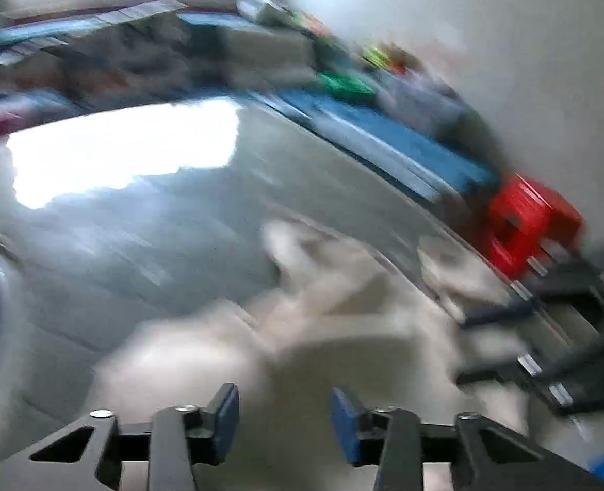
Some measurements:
The camera depth at pixel (180, 63) is 1699 millimeters.
From the look of it, pixel (172, 134) is 505 millimeters from the camera.
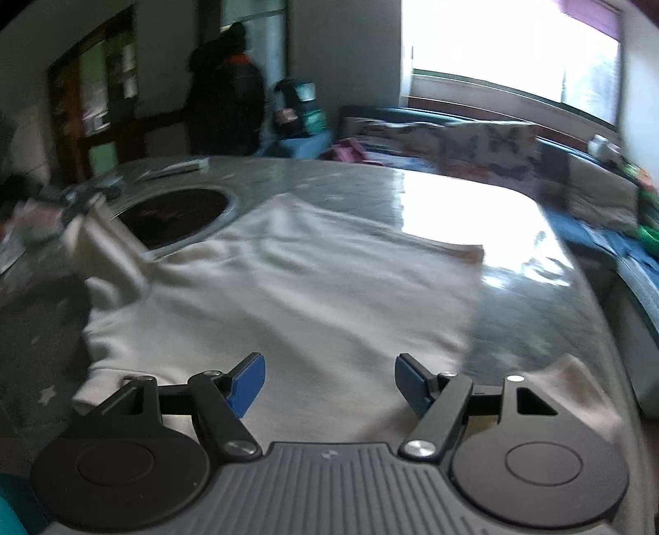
The camera depth at pixel (129, 180) is 622 millimeters.
From the look of it, pixel (572, 157) is 1323 millimeters from the camera.
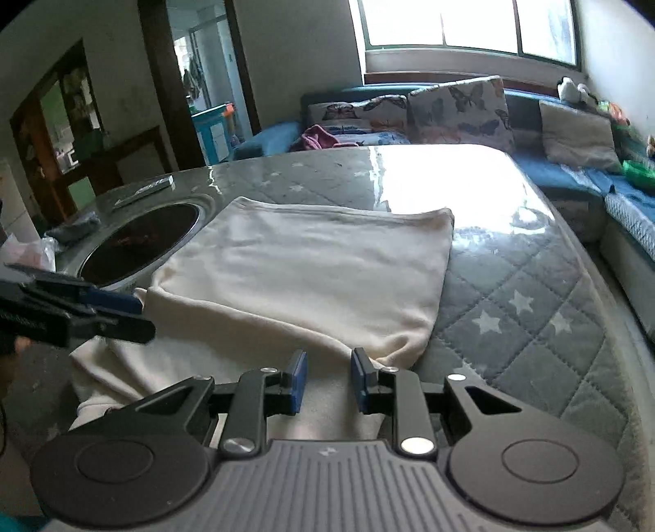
The camera depth at pixel (85, 128) is 2081 millimeters.
From the look of it, pixel (459, 86) is 1345 millimeters from the camera.
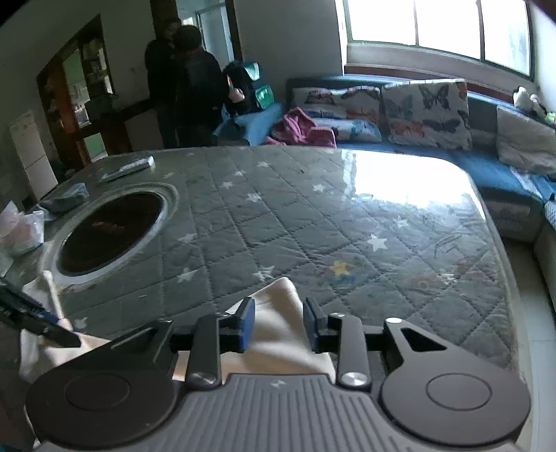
The camera depth at pixel (321, 263) is 266 millimeters.
From the look of it, pixel (81, 112) is 2801 millimeters from the camera.
